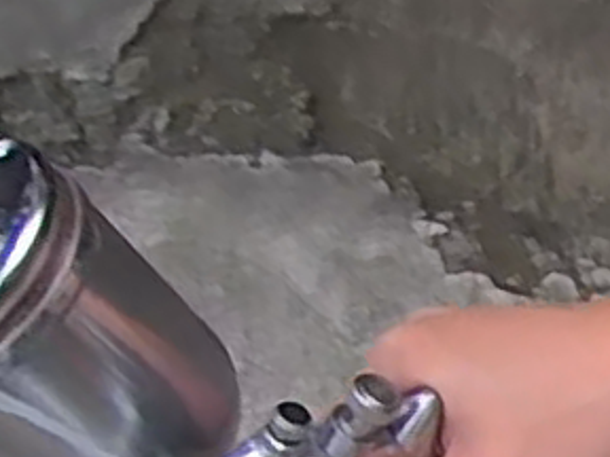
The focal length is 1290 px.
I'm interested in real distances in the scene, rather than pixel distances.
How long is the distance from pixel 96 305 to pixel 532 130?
133.1 cm

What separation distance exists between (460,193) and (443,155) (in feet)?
0.275

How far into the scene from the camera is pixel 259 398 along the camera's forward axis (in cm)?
128.0

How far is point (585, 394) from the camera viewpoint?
13.90 inches

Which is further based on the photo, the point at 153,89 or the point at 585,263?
the point at 153,89

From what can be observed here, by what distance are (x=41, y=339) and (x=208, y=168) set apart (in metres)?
1.245

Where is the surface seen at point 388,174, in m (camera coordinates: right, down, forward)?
(0.102, -0.066, 1.577)

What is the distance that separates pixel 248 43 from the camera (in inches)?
71.27

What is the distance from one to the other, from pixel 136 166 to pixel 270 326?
32.9cm

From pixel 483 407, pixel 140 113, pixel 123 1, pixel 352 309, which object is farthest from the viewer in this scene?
pixel 123 1

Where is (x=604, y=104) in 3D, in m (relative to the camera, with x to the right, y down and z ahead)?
(0.402, -0.168, 1.725)

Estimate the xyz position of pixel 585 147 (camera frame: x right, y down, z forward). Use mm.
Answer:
(357, -105, 1633)

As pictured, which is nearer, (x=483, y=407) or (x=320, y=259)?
(x=483, y=407)

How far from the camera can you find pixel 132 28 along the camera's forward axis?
6.012 ft

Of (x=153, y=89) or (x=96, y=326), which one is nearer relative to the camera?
(x=96, y=326)

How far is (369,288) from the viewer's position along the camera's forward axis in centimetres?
142.0

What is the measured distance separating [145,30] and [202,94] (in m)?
0.160

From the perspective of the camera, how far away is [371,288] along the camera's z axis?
1.420 meters

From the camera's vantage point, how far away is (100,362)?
0.376 metres

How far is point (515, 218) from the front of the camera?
4.978 ft

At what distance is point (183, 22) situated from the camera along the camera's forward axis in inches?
71.95

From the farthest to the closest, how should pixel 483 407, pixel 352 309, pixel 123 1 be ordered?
pixel 123 1, pixel 352 309, pixel 483 407

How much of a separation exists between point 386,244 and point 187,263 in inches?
8.83
